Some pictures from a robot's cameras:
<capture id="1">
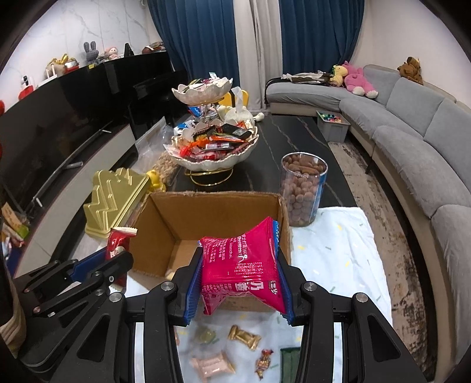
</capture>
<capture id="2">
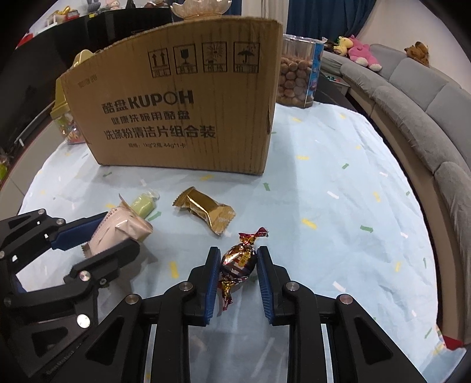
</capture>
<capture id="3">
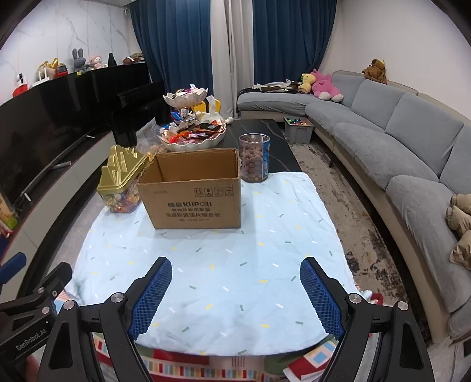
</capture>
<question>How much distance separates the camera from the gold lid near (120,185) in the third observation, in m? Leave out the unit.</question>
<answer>0.480</answer>
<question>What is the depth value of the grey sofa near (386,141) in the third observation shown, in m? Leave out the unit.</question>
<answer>0.937</answer>
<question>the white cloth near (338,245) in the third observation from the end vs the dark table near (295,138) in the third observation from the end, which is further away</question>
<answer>dark table</answer>
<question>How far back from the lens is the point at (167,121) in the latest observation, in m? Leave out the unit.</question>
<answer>2.616</answer>
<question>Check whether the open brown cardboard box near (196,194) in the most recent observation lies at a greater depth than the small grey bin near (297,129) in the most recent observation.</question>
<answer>No</answer>
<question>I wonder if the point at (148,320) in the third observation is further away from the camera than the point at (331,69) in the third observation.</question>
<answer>No</answer>
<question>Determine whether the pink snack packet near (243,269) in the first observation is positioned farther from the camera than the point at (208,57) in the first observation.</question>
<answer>No</answer>
